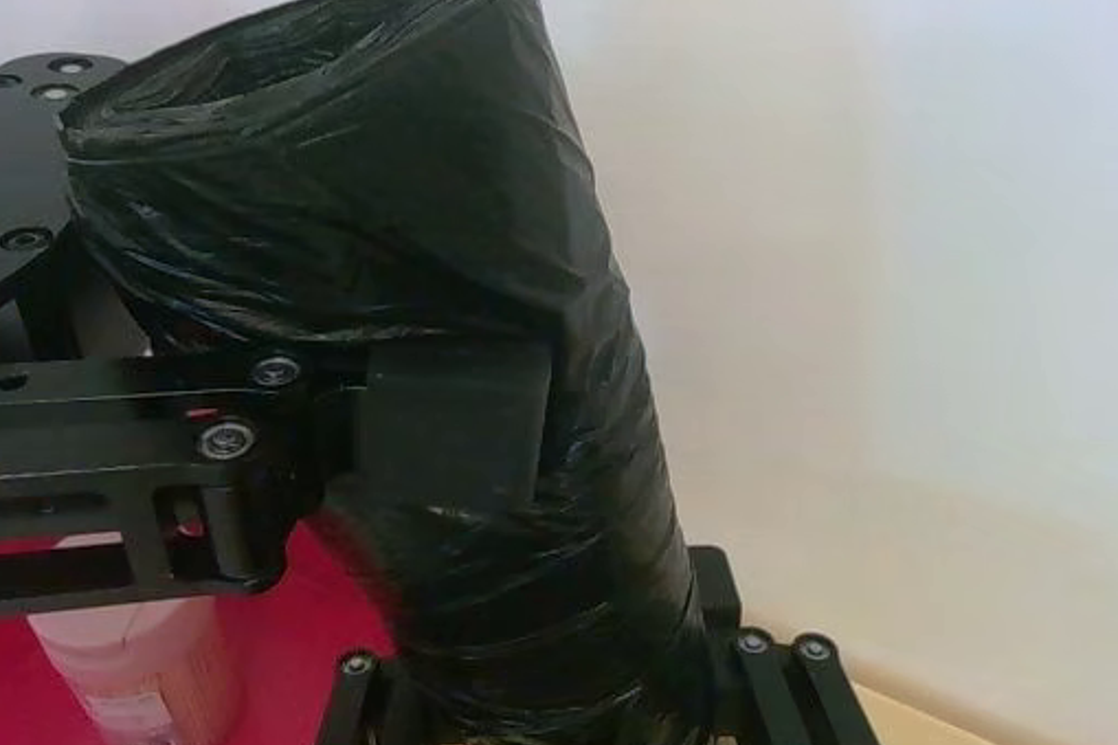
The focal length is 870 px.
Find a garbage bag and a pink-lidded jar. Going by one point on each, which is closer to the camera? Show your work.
Garbage bag: at (354, 161), depth ≈ 7.7 cm
Pink-lidded jar: at (150, 666), depth ≈ 25.6 cm
Depths: 7.7 < 25.6
Closer to the camera: garbage bag
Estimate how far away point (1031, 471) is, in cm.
19.8
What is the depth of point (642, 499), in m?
0.11
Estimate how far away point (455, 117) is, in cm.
8.0
